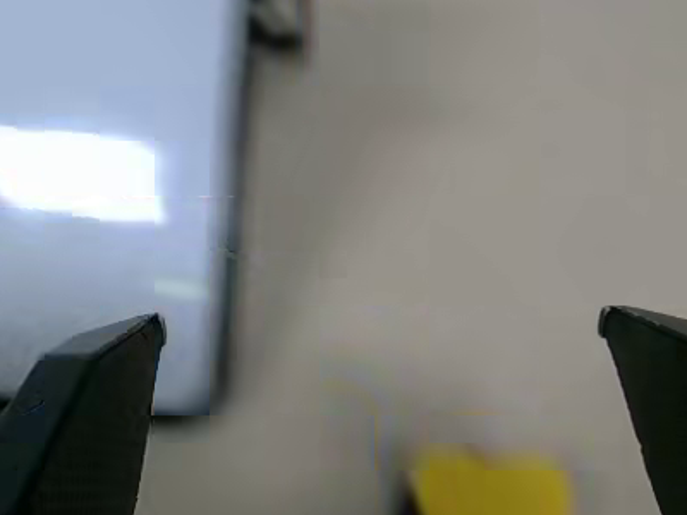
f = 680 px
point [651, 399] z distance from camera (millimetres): 92
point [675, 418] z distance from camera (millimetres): 86
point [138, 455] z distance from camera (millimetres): 91
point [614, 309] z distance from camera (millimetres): 104
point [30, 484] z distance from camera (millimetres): 59
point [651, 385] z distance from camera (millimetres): 92
